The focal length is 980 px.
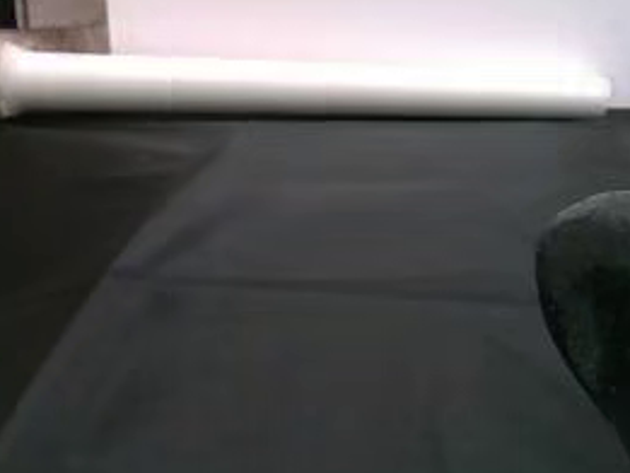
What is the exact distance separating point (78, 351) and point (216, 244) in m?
0.126

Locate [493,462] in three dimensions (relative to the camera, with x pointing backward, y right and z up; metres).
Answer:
(-0.290, 0.049, -0.064)

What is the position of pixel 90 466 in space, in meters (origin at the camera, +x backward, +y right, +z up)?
(-0.261, -0.061, -0.062)

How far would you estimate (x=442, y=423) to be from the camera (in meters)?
0.309

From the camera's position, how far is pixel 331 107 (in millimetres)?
589

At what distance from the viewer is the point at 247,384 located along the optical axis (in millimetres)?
320

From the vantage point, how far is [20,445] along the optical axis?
26.7 centimetres

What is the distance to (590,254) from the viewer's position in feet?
0.314

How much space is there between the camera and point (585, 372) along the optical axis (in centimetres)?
9.8

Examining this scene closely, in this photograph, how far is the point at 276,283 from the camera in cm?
41.1

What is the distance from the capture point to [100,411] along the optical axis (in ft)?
0.955

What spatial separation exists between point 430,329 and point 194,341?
0.092 metres

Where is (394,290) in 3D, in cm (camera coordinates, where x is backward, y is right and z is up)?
(-41.7, 3.2, -2.2)

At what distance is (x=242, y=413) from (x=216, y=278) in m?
0.116

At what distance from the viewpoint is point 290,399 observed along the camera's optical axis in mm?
312
